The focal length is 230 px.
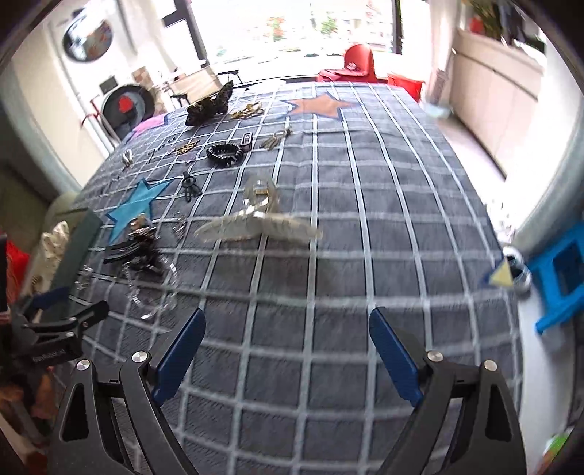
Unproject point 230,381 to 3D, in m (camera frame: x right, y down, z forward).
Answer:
(-0.038, 0.090, 0.132)

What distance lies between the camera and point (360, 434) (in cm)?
10.0

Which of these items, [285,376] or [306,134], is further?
[306,134]

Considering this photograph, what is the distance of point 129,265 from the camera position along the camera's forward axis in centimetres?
19.4

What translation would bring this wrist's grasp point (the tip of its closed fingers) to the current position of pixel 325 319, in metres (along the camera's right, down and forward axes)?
(0.026, 0.011, 0.018)

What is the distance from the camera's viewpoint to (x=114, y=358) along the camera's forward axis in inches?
5.78

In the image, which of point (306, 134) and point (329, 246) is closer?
point (329, 246)

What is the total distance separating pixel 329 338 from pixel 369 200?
0.13 meters

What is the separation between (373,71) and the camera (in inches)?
43.67

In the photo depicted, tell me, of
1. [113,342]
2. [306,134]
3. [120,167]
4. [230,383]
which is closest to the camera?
[230,383]

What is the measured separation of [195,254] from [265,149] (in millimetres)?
162

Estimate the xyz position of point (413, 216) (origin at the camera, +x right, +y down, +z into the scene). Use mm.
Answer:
(116, -30, 179)

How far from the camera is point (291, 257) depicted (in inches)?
6.98

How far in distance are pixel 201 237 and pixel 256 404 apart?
0.481ft

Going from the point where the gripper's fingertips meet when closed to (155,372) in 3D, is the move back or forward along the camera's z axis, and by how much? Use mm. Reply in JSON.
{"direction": "back", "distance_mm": 68}

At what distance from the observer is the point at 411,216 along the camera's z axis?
180mm

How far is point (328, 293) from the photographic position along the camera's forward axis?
157 mm

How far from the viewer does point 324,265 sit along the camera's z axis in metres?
0.17

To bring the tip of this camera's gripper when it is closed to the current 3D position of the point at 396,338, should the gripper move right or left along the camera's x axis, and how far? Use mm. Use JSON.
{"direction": "right", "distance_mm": 44}

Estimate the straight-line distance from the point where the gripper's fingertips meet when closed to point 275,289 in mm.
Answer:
37

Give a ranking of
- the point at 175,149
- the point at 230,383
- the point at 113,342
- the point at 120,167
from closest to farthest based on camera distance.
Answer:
the point at 230,383
the point at 113,342
the point at 175,149
the point at 120,167

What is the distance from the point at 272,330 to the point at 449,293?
0.449 ft

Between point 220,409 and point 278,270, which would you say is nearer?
point 220,409

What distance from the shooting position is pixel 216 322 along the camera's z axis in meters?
0.16

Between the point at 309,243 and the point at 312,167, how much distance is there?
0.10 m

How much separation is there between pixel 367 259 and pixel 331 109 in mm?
284

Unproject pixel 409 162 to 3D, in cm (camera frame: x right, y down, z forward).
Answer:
(14.4, -10.2, 22.0)
